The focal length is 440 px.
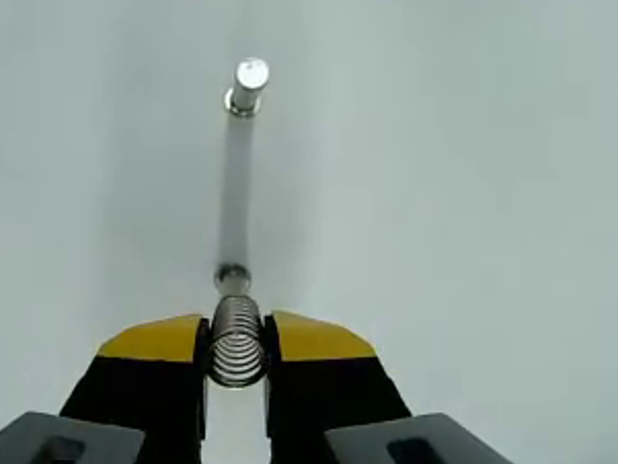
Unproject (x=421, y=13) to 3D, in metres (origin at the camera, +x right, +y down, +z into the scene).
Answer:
(0.067, -0.115, 0.212)

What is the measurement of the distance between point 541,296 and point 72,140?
28.1 cm

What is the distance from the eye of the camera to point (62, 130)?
0.584 ft

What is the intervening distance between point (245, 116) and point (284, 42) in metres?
0.042

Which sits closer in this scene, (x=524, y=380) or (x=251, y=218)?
(x=251, y=218)

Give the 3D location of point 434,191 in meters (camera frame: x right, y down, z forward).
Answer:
(0.066, -0.018, 0.223)

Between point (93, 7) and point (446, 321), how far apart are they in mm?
250

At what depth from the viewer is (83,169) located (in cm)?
18.3

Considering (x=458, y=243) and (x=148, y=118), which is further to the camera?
(x=458, y=243)

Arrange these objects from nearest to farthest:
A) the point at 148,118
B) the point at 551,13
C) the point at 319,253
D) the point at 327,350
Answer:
1. the point at 327,350
2. the point at 148,118
3. the point at 319,253
4. the point at 551,13

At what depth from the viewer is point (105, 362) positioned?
0.082 metres

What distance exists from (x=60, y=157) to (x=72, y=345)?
0.095m

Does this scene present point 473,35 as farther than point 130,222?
Yes

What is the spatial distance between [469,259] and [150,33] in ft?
0.671

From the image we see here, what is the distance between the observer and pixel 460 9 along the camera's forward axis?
0.218 m

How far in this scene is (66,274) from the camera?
0.186m

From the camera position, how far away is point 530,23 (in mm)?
230

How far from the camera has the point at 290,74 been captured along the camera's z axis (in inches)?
7.85

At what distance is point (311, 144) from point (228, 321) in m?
0.107

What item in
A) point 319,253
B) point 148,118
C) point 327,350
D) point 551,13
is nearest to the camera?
point 327,350

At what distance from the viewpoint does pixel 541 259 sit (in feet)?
0.806

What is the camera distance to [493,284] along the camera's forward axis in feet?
0.781

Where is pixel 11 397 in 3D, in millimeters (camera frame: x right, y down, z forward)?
(-151, 102, 186)
